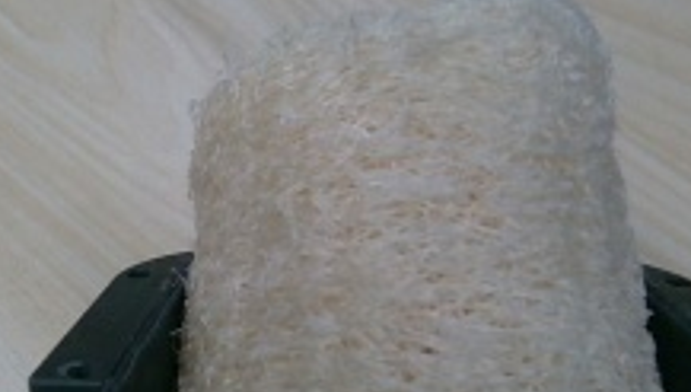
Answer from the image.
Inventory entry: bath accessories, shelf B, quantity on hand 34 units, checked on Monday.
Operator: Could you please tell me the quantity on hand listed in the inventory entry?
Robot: The quantity on hand is 34 units.
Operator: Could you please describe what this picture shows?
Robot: A pale, fibrous loofah sponge is seen up close between two black gripper fingers, above a light wood-grain surface.
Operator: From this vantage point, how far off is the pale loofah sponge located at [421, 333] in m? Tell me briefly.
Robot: Close to 0.069 m.
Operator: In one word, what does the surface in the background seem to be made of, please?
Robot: Wood
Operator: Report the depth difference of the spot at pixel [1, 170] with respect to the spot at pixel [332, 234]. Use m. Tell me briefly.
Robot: 0.103 m more distance.
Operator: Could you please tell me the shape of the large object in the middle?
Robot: A rounded block or cylinder
